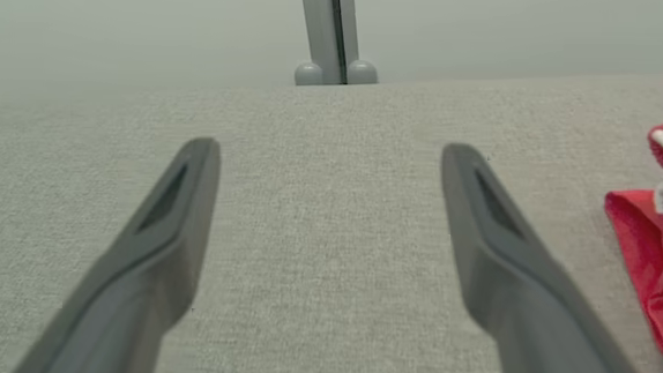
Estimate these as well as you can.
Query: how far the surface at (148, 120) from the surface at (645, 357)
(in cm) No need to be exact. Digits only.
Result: 36
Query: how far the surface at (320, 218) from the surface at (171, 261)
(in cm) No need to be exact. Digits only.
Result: 23
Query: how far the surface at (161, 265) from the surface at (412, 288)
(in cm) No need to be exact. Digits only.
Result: 20
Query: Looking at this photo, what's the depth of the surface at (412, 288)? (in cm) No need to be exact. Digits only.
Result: 27
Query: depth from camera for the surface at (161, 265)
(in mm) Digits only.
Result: 82
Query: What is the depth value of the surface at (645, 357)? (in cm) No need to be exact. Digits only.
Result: 23
